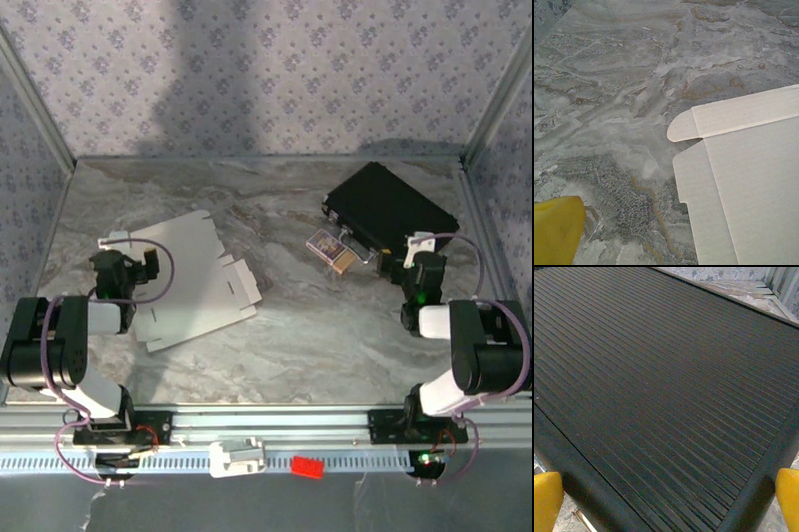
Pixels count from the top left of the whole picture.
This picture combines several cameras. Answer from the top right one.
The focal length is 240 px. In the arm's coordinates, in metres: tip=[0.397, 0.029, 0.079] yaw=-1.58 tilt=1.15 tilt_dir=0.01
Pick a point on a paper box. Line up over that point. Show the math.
Paper box: pixel (794, 173)
Spot straight below the gripper: (706, 246)
Error right in the picture ≈ 0.062 m
Error up in the picture ≈ 0.045 m
Picture right, in the arm's axes = (cos(yaw), sin(yaw)) = (cos(-1.58), sin(-1.58)) = (-0.009, -1.000)
Picture up, in the arm's axes = (-sin(yaw), cos(yaw)) = (1.000, -0.009)
Move = error right × picture right + error up × picture up = 0.062 × (-0.009, -1.000) + 0.045 × (1.000, -0.009) = (0.044, -0.062) m
New position = tip + move = (0.397, 0.029) + (0.044, -0.062) = (0.441, -0.033) m
Distance to move = √(0.044² + (-0.062)²) = 0.076 m
Lined up before moving (within 0.02 m)? 0.076 ≥ 0.02, so no
